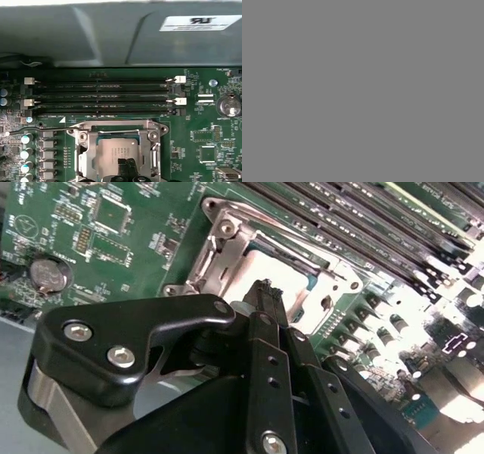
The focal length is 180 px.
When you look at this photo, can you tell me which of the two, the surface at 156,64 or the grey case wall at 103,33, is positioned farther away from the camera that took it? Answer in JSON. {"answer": "surface at 156,64"}
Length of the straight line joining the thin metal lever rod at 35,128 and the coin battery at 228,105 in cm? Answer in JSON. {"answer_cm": 19.6}
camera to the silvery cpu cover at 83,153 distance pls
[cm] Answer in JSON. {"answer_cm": 17.1}
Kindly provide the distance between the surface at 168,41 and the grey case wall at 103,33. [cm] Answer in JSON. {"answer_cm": 3.9}
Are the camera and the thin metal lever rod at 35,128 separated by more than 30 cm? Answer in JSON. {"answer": false}
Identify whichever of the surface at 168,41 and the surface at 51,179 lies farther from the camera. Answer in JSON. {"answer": "surface at 51,179"}
